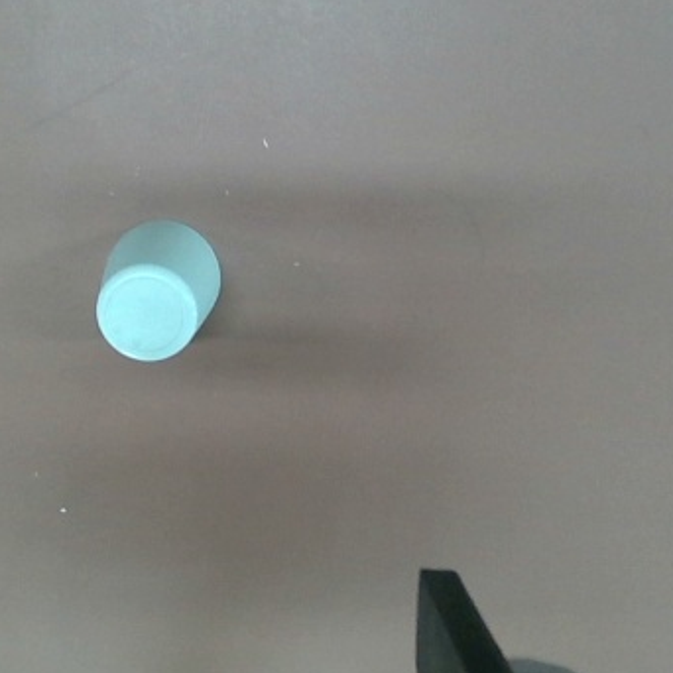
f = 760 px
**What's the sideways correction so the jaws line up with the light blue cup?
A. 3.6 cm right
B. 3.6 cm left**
B

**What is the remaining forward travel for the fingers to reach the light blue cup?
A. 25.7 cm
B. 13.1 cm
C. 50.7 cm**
A

